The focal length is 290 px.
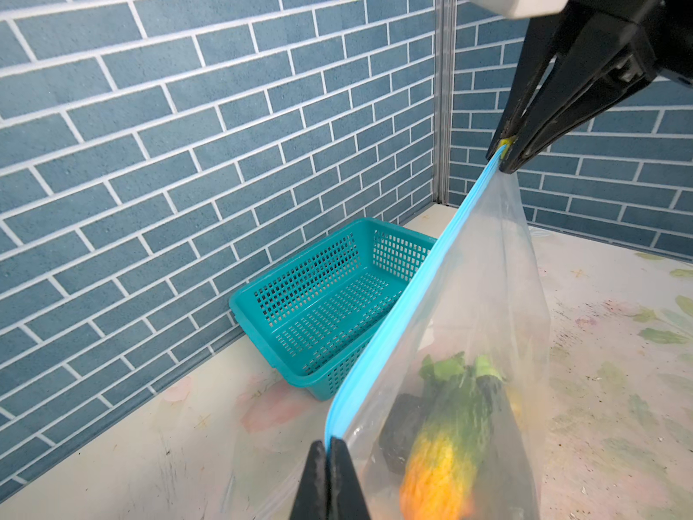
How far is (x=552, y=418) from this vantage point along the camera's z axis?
1.240 feet

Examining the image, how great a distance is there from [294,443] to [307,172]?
1.520ft

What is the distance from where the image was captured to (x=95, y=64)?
36.0 cm

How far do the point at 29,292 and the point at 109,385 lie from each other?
19.3 cm

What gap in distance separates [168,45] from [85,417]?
22.34 inches

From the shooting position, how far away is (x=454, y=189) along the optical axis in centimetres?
91.1

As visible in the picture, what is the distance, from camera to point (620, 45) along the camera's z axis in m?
0.14

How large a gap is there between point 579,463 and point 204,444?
0.49 meters

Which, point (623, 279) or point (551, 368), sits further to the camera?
point (623, 279)

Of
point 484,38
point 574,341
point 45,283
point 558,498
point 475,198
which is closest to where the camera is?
point 475,198

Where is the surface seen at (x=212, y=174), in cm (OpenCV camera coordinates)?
(-22.7, -13.1, 48.5)

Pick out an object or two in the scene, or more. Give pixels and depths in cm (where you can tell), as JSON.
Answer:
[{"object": "light-blue zipper", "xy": [416, 289], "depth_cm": 12.7}, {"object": "food", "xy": [452, 427]}, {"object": "yellow slider", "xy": [503, 141], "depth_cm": 18.9}, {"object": "teal mesh basket", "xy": [327, 306]}]

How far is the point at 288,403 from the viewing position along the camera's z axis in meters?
0.45

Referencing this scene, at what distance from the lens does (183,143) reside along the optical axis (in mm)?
446

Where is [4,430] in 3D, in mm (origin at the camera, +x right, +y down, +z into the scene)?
(-519, 238, 383)

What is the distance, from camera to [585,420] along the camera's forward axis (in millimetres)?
371

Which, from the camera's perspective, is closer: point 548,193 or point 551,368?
point 551,368

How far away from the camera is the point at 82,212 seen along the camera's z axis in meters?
0.38
